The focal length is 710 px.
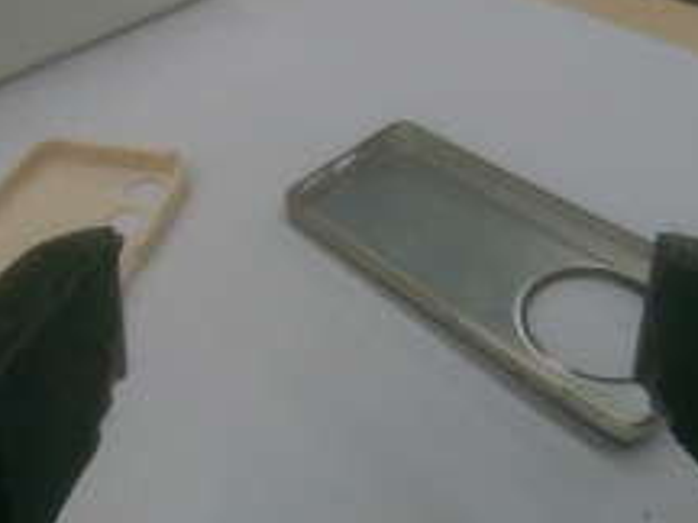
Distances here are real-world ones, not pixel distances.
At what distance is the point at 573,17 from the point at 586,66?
0.056 metres

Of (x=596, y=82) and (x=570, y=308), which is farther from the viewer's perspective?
(x=596, y=82)

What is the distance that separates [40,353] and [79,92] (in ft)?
1.097

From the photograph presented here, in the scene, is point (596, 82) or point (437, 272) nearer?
point (437, 272)

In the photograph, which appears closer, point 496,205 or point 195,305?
point 195,305

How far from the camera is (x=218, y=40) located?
1.327 ft

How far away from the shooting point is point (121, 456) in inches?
8.83

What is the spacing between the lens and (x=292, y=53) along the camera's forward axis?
0.394 metres

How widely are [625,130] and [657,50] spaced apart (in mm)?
85

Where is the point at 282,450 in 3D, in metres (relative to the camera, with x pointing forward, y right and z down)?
(0.226, -0.021, 0.060)

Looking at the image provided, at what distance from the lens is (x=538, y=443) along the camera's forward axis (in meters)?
0.226

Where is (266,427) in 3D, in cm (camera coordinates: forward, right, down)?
(23.1, -2.7, 5.4)

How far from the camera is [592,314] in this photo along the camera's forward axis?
0.260 m

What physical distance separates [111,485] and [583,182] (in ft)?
0.739

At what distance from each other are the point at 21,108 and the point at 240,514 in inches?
10.13

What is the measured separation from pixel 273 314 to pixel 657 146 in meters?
0.197

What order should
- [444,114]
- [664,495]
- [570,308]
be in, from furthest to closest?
[444,114]
[570,308]
[664,495]

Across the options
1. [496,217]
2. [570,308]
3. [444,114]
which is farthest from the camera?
[444,114]

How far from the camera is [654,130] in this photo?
33.7 cm

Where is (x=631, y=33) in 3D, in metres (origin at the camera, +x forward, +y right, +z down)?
(0.401, 0.161, -0.130)

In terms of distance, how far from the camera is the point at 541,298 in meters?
0.266

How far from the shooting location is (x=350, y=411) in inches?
9.25

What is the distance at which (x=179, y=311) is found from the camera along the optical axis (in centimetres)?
26.5
